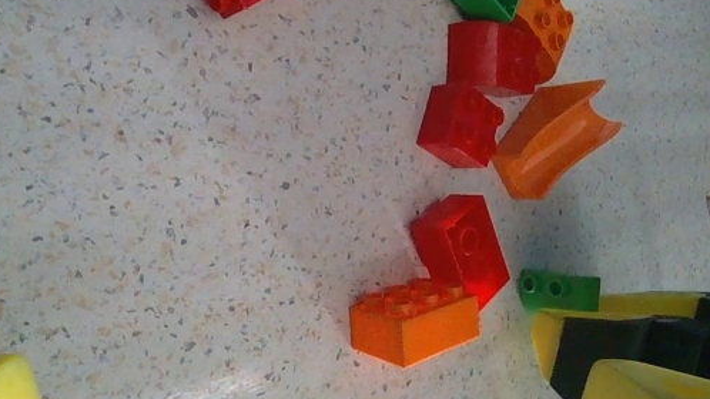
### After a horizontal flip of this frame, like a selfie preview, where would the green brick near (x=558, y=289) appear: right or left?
left

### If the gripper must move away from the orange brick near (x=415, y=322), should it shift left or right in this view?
left

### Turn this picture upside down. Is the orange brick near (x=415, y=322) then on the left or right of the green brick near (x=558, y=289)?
right

